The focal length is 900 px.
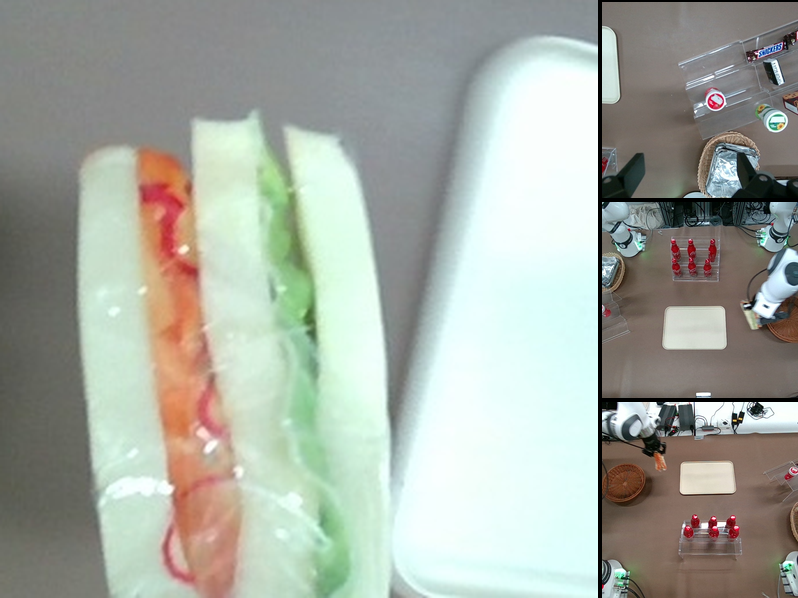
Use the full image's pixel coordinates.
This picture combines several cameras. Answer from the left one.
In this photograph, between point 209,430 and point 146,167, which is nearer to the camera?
point 209,430

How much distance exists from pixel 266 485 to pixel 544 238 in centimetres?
30.9

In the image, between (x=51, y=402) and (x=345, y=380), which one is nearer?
(x=345, y=380)

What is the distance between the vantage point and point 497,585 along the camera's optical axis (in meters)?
0.427

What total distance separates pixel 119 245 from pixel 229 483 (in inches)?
1.57

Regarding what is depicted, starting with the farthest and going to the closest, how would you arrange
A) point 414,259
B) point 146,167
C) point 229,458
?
point 414,259 > point 146,167 > point 229,458

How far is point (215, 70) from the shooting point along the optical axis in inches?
15.12

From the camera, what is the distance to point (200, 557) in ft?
0.386

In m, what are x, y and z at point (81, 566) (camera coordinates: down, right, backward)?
(0.122, -0.098, -0.416)

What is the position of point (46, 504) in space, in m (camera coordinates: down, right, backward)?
(0.092, -0.111, -0.410)

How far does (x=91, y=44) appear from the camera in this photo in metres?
0.379

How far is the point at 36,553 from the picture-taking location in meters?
0.413

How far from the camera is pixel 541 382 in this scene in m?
0.413

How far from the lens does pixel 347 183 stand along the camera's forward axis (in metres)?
0.141

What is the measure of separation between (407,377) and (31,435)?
6.64 inches

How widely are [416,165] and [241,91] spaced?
8.2 centimetres

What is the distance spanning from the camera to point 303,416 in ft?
0.412

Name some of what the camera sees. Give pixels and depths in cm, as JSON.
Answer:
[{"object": "sandwich", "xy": [238, 471], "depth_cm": 12.1}]
